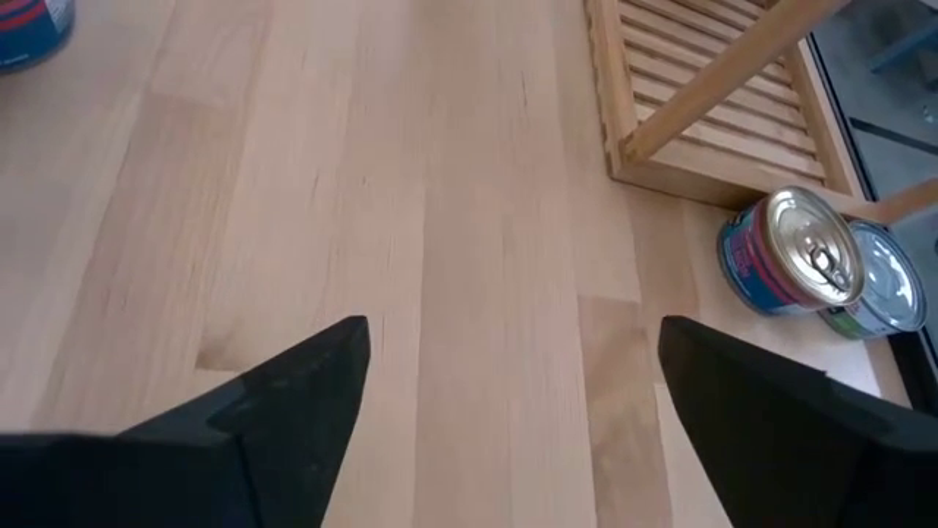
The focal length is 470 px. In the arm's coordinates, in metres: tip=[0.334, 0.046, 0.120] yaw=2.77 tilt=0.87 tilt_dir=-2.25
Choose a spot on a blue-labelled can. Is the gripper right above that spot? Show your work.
Blue-labelled can: pixel (37, 21)
Spot straight below the gripper: (403, 416)
Offset right in the image ≈ -0.174 m
Offset up in the image ≈ 0.148 m
Image right, in the arm's axes = (cos(yaw), sin(yaw)) = (cos(2.77), sin(2.77)) = (-0.932, 0.363)
Image up, in the arm's axes = (-sin(yaw), cos(yaw)) = (-0.363, -0.932)
Move = offset right * image right + offset up * image up = -0.174 * (-0.932, 0.363) + 0.148 * (-0.363, -0.932) = (0.108, -0.201) m
New position = tip + move = (0.334, 0.046) + (0.108, -0.201) = (0.442, -0.155) m
Length of the move = sqrt(0.108^2 + (-0.201)^2) = 0.228 m
Lined up (within 0.02 m)? 0.228 >= 0.02, so no
